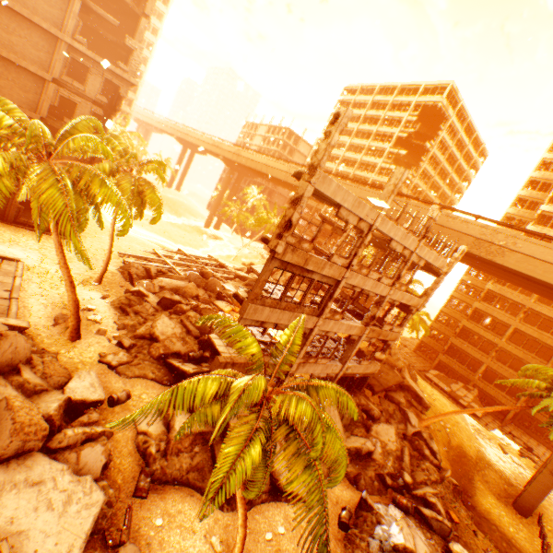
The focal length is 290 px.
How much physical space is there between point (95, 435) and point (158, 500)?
3.46 m

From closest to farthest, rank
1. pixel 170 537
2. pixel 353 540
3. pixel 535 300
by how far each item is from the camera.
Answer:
pixel 170 537 → pixel 353 540 → pixel 535 300

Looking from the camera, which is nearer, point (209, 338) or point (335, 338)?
point (209, 338)

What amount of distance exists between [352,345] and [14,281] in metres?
21.4

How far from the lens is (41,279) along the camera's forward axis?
19.3 metres

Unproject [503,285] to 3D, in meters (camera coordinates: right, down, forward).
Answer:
(33.77, 1.22, 44.63)

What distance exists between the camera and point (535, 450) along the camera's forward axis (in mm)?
35301

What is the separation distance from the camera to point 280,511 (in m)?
12.8

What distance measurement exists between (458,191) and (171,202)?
6966 cm

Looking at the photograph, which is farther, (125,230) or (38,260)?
(38,260)

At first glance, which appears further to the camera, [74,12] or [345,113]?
[74,12]

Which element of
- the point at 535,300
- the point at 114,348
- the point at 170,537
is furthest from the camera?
the point at 535,300

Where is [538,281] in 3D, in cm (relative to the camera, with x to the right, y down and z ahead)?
(2226, 39, 2554)

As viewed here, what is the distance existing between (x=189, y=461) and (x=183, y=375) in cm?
519

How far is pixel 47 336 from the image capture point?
1519 centimetres

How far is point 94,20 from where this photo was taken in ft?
94.2

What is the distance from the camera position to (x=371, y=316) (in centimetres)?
1918

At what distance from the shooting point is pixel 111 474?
36.7 ft

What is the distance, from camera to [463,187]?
216ft

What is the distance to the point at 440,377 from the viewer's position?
40982mm

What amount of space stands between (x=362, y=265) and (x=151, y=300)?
15145 mm

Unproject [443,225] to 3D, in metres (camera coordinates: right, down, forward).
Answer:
(17.11, -5.29, 30.45)

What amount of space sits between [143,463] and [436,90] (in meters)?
67.0
